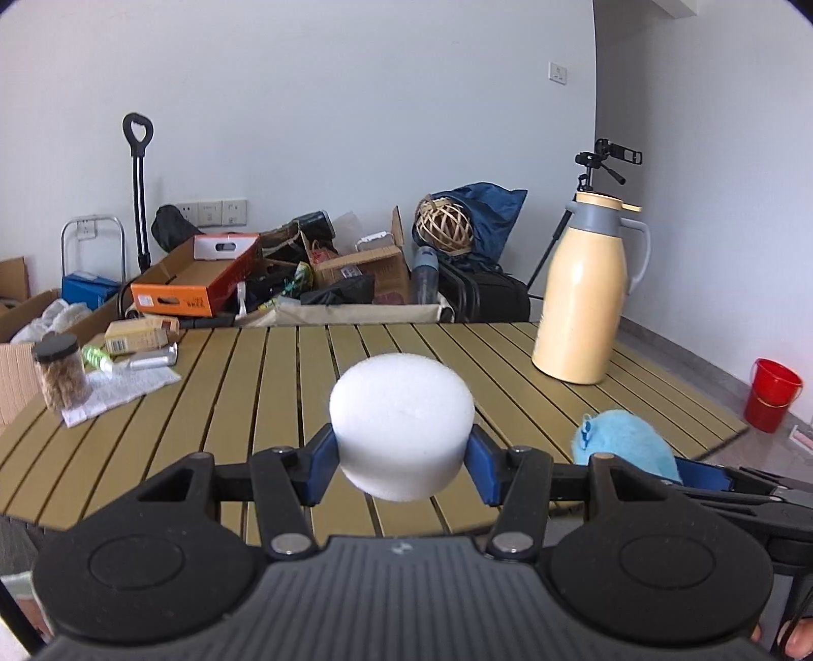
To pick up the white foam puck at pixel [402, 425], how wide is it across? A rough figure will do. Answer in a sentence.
I'd estimate 5 cm.

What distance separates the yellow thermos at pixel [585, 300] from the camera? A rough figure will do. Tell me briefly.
About 55 cm from the camera.

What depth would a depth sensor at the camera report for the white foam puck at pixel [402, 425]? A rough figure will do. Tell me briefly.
About 13 cm.

